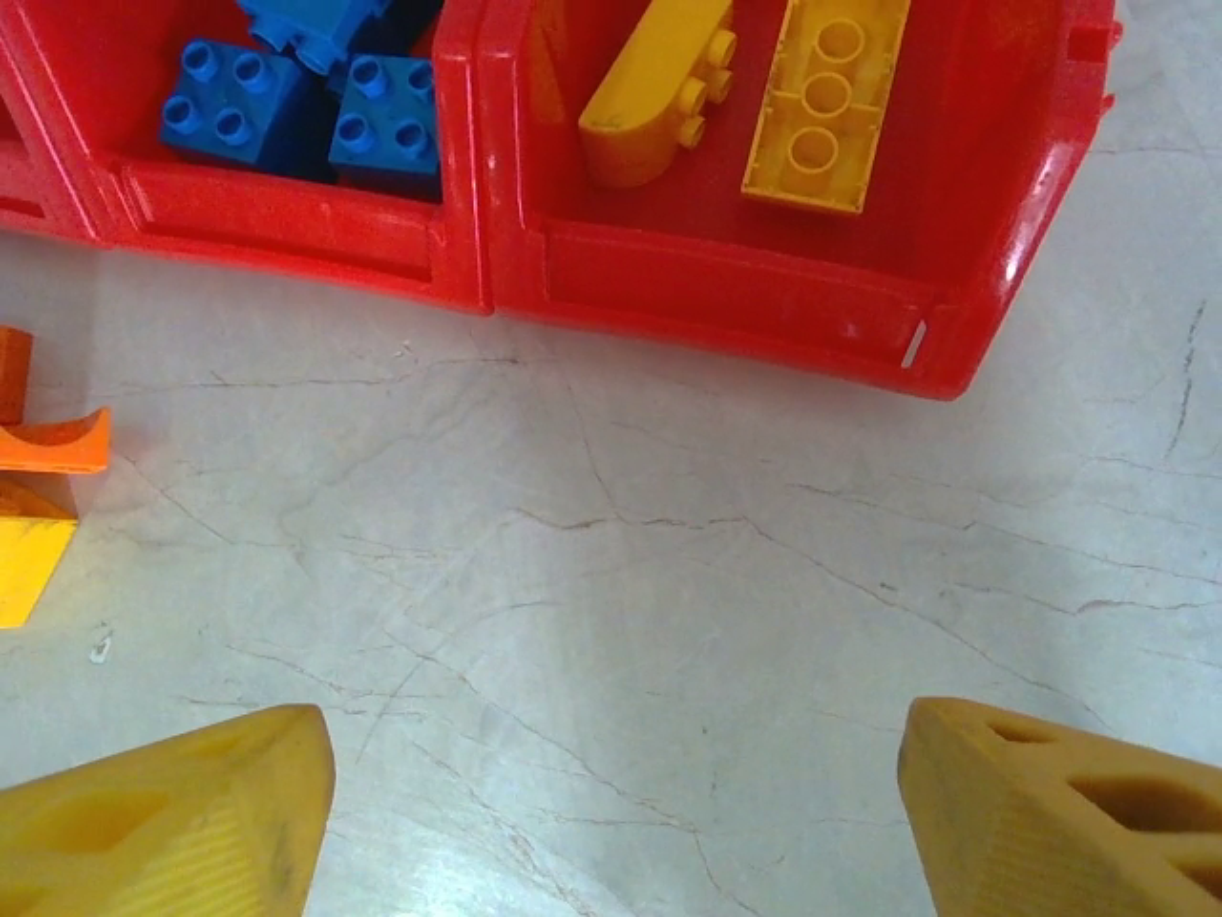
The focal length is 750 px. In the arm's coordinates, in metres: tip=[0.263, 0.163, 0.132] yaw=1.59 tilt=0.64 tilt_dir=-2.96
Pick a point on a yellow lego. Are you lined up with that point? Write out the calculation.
Yellow lego: at (837, 48)
Going straight down, the gripper lands at: (663, 657)
Error right in the picture ≈ 0.053 m
Error up in the picture ≈ 0.163 m
Picture right, in the arm's axes = (cos(yaw), sin(yaw)) = (cos(1.59), sin(1.59)) = (-0.019, 1.000)
Picture up, in the arm's axes = (-sin(yaw), cos(yaw)) = (-1.000, -0.019)
Move = error right · picture right + error up · picture up = 0.053 · (-0.019, 1.000) + 0.163 · (-1.000, -0.019) = (-0.164, 0.050) m
Target = tip + move = (0.263, 0.163) + (-0.164, 0.050) = (0.099, 0.213) m
Length of the move = √((-0.164)² + 0.050²) = 0.171 m
Lined up (within 0.02 m)? 0.171 ≥ 0.02, so no
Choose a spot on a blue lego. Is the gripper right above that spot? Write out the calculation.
Blue lego: at (243, 106)
Going straight down, the gripper lands at: (663, 657)
Error right in the picture ≈ -0.108 m
Error up in the picture ≈ 0.151 m
Picture right, in the arm's axes = (cos(yaw), sin(yaw)) = (cos(1.59), sin(1.59)) = (-0.019, 1.000)
Picture up, in the arm's axes = (-sin(yaw), cos(yaw)) = (-1.000, -0.019)
Move = error right · picture right + error up · picture up = -0.108 · (-0.019, 1.000) + 0.151 · (-1.000, -0.019) = (-0.149, -0.111) m
Target = tip + move = (0.263, 0.163) + (-0.149, -0.111) = (0.114, 0.052) m
Length of the move = √((-0.149)² + (-0.111)²) = 0.186 m
Lined up (within 0.02 m)? 0.186 ≥ 0.02, so no
